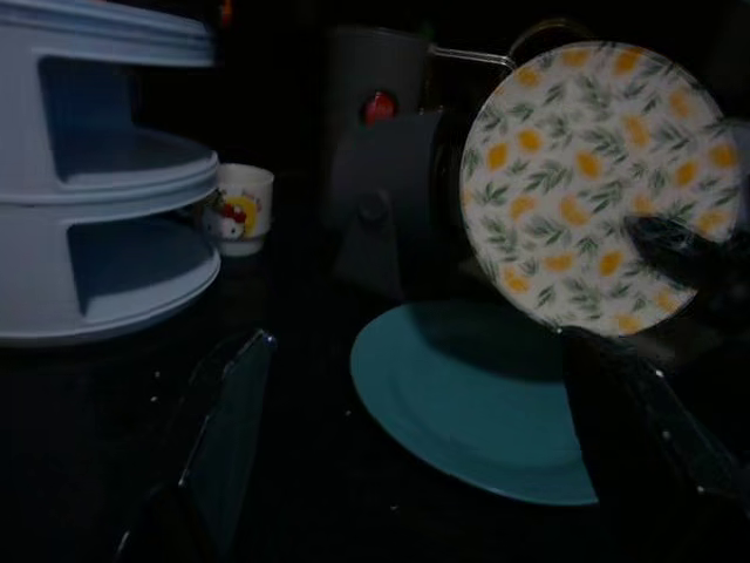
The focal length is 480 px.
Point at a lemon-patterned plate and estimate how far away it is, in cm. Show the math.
Position in the image: (600, 134)
Edges: (523, 310), (669, 61)
Apparent size = √((669 - 523)² + (310 - 61)²) = 289 px
Physical size ≈ 18.9 cm
Depth = focal length × physical size / apparent size = 480 × 18.9 / 289 = 31.4 cm
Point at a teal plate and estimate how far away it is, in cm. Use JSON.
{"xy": [459, 378], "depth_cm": 34.4}
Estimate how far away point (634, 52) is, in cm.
30.0
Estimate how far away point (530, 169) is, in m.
0.310
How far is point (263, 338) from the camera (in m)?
0.102
